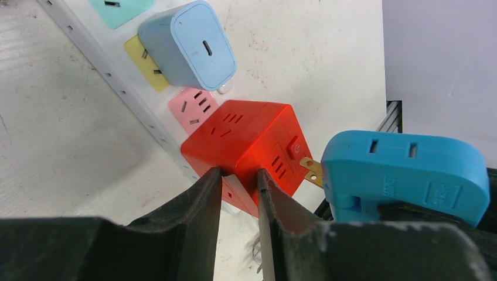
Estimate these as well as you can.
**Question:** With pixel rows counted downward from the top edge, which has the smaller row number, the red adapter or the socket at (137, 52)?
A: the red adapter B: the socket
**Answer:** B

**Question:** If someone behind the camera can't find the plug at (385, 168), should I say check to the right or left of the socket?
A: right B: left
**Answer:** A

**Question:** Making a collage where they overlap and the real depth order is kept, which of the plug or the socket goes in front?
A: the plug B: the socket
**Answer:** A

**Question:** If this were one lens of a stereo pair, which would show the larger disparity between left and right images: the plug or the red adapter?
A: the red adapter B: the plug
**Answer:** B

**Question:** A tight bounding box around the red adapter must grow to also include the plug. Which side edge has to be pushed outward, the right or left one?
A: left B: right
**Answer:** B

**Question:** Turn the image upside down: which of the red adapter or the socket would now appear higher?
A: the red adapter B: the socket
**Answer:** A

